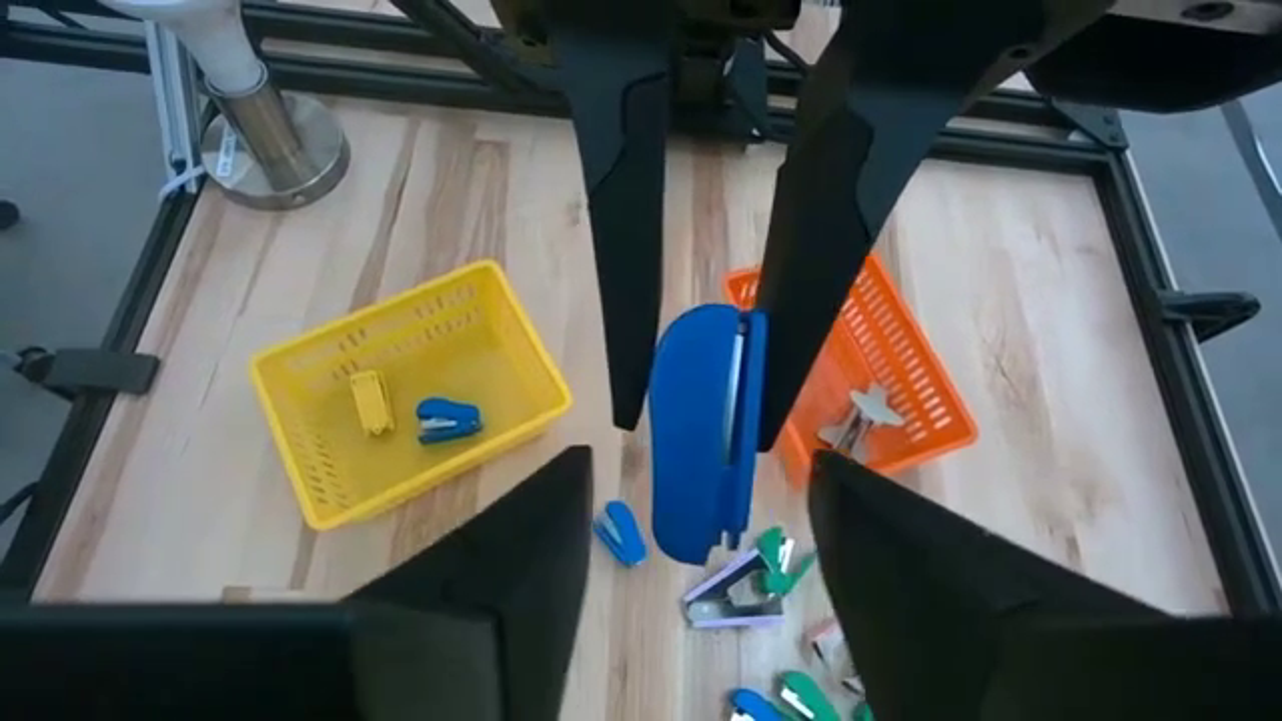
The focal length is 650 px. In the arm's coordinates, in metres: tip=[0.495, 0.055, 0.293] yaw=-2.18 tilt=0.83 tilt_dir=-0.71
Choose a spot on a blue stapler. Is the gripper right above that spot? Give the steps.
Blue stapler: pixel (700, 451)
Going straight down, the gripper lands at: (704, 473)
Gap right in the picture ≈ -0.003 m
Gap up in the picture ≈ -0.001 m
Picture right, in the arm's axes = (cos(yaw), sin(yaw)) = (cos(-2.18), sin(-2.18)) = (-0.572, -0.820)
Picture up, in the arm's axes = (-sin(yaw), cos(yaw)) = (0.820, -0.572)
Move = gap right × picture right + gap up × picture up = -0.003 × (-0.572, -0.820) + (-0.001) × (0.820, -0.572) = (0.001, 0.003) m
Goal = tip + move = (0.495, 0.055) + (0.001, 0.003) = (0.496, 0.058) m
Length of the move = √(0.001² + 0.003²) = 0.003 m
Lined up (within 0.02 m)? 0.003 < 0.02, so yes
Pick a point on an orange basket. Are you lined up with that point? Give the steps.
Orange basket: pixel (892, 371)
Going straight down, the gripper lands at: (704, 473)
Gap right in the picture ≈ 0.190 m
Gap up in the picture ≈ 0.161 m
Picture right, in the arm's axes = (cos(yaw), sin(yaw)) = (cos(-2.18), sin(-2.18)) = (-0.572, -0.820)
Picture up, in the arm's axes = (-sin(yaw), cos(yaw)) = (0.820, -0.572)
Move = gap right × picture right + gap up × picture up = 0.190 × (-0.572, -0.820) + 0.161 × (0.820, -0.572) = (0.023, -0.248) m
Goal = tip + move = (0.495, 0.055) + (0.023, -0.248) = (0.518, -0.193) m
Length of the move = √(0.023² + (-0.248)²) = 0.249 m
Lined up (within 0.02 m)? 0.249 ≥ 0.02, so no
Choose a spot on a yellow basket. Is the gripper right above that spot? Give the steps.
Yellow basket: pixel (403, 381)
Going straight down, the gripper lands at: (704, 473)
Gap right in the picture ≈ -0.137 m
Gap up in the picture ≈ 0.149 m
Picture right, in the arm's axes = (cos(yaw), sin(yaw)) = (cos(-2.18), sin(-2.18)) = (-0.572, -0.820)
Picture up, in the arm's axes = (-sin(yaw), cos(yaw)) = (0.820, -0.572)
Move = gap right × picture right + gap up × picture up = -0.137 × (-0.572, -0.820) + 0.149 × (0.820, -0.572) = (0.201, 0.027) m
Goal = tip + move = (0.495, 0.055) + (0.201, 0.027) = (0.696, 0.082) m
Length of the move = √(0.201² + 0.027²) = 0.203 m
Lined up (within 0.02 m)? 0.203 ≥ 0.02, so no
